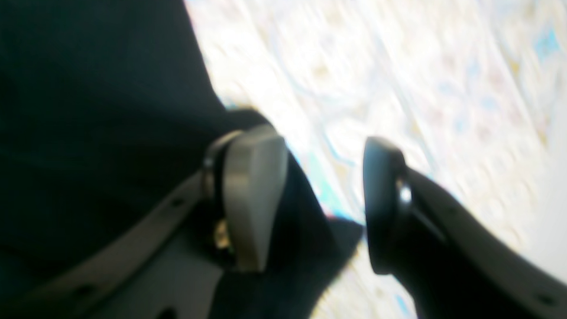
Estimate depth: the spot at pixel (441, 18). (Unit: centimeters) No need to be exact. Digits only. 26
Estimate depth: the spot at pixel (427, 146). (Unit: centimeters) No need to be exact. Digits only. 25
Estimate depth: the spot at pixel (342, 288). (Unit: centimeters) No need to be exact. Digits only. 23
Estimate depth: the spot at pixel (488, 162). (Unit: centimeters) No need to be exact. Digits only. 25
